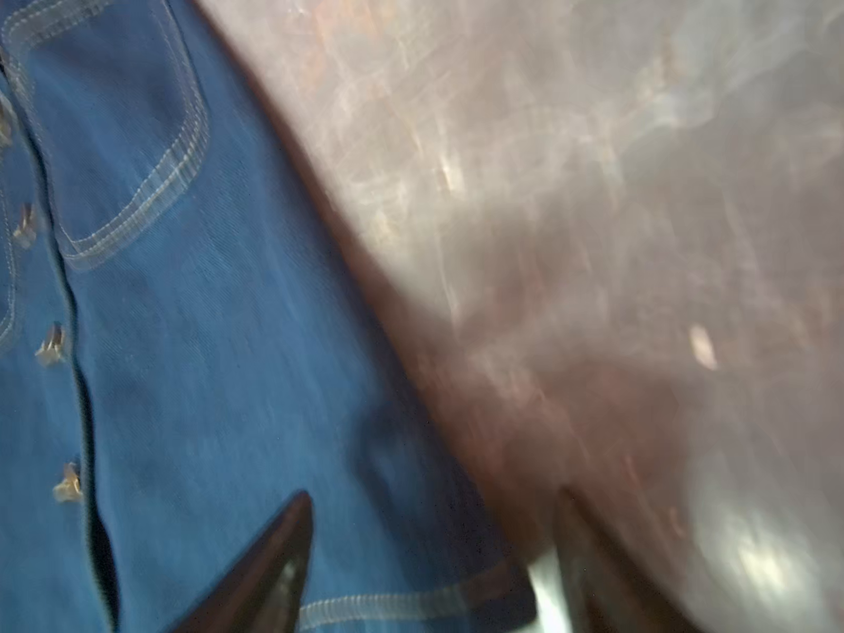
the denim forward offset from the fingertips along the gripper's pointing direction (inches) ... 1.8
the denim side-to-side offset from the jaws (inches; positive means right) ... -2.9
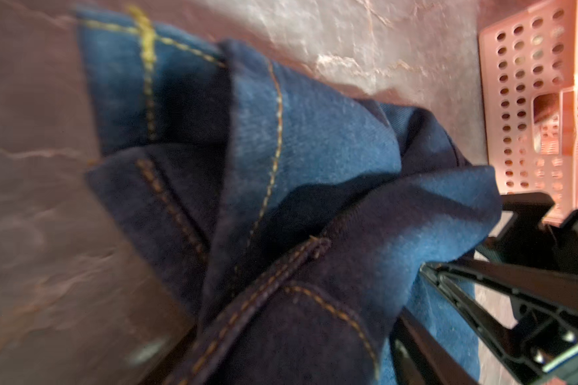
the pink perforated basket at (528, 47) forward offset from the fingertips along the gripper's pointing direction (inches) ... 8.7
the pink perforated basket side-to-side offset from the jaws (inches; count right as positive) ... 9.9
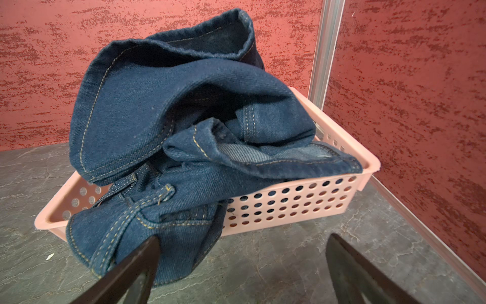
the denim at (191, 129) forward offset from the fingertips along the gripper's pointing direction (inches) ... 1.5
the denim at (191, 129) side-to-side offset from the jaws (inches; positive means right) ... -1.1
